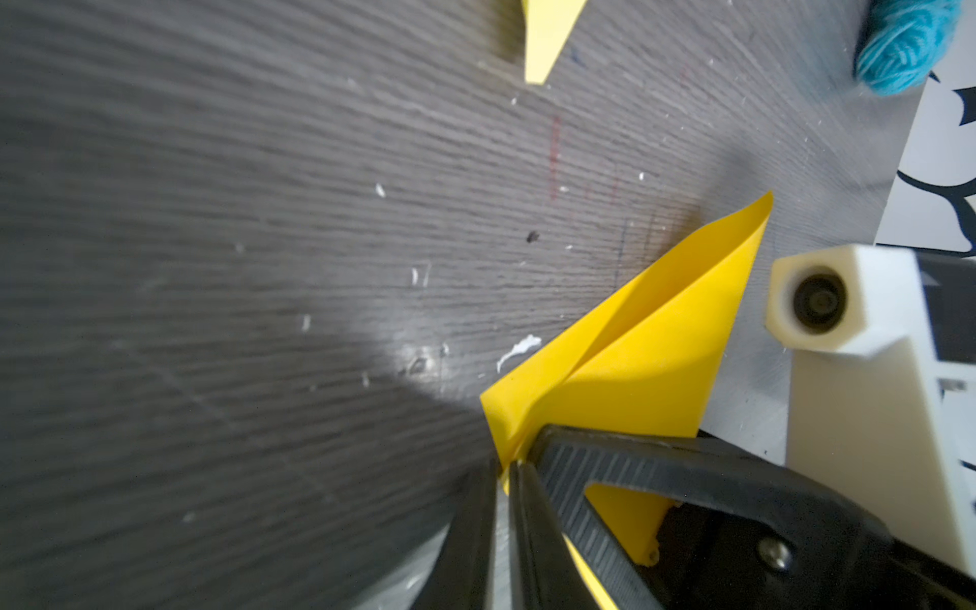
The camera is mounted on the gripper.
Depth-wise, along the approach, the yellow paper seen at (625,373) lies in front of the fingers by 2.3 centimetres.
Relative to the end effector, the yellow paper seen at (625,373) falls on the right.
